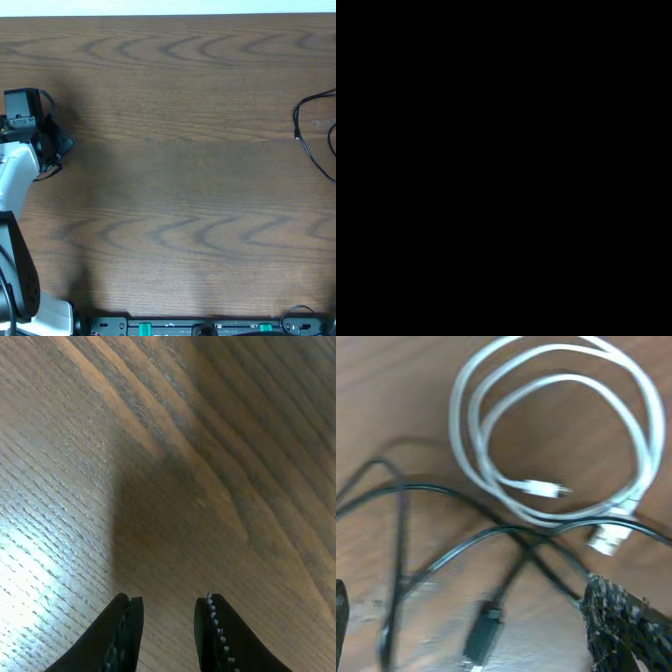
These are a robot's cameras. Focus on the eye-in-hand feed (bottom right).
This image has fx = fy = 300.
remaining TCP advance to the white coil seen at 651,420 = 11.7cm
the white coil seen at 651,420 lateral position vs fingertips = 11.6cm to the right
